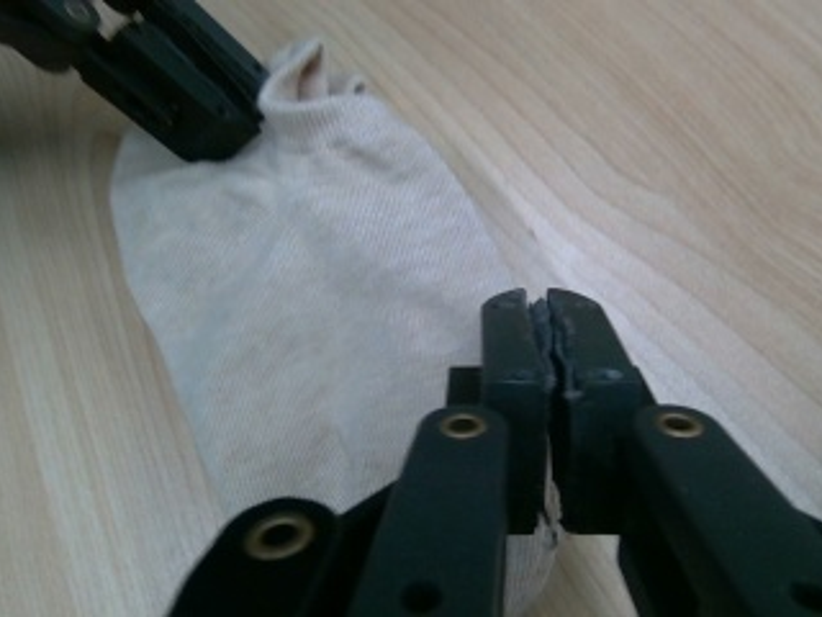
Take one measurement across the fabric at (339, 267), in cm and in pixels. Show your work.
True size ~ 8.9 cm
Opposite edges: (163, 355), (468, 203)
Apparent size = sqrt((468 - 163)**2 + (355 - 203)**2) = 341 px
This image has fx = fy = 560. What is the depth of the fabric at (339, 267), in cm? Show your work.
Depth = focal length * true size / apparent size = 560 * 8.9 / 341 = 14.6 cm
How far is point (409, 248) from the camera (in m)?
0.136
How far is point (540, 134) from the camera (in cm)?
16.8
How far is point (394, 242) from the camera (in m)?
0.138
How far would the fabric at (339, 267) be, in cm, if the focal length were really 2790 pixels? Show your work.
Depth = focal length * true size / apparent size = 2790 * 8.9 / 341 = 72.8 cm
